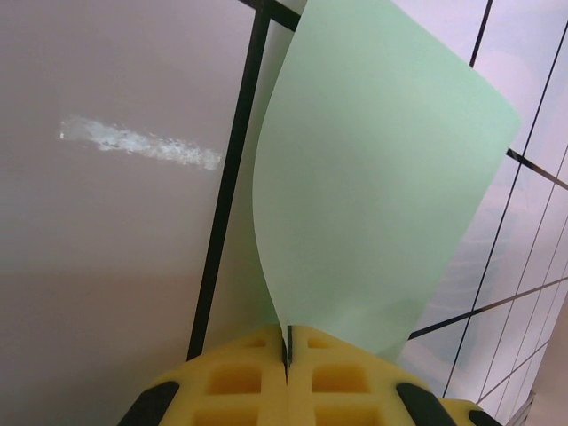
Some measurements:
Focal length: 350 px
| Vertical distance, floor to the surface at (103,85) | 0.000 meters. |
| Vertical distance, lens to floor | 0.067 meters. |
